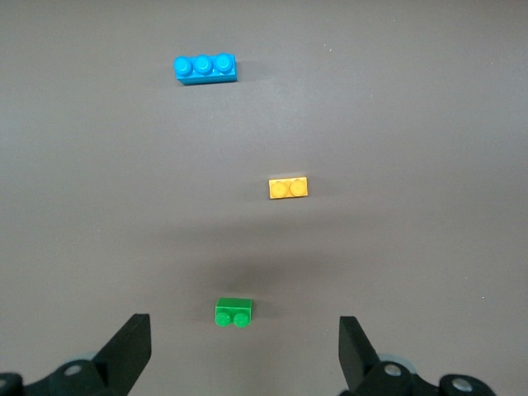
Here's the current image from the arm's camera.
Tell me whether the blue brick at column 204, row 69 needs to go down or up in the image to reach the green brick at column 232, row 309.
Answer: down
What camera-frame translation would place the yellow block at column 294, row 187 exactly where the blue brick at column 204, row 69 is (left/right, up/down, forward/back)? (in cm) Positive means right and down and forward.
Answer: (-14, -18, -4)
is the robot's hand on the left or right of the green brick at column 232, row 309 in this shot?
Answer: right
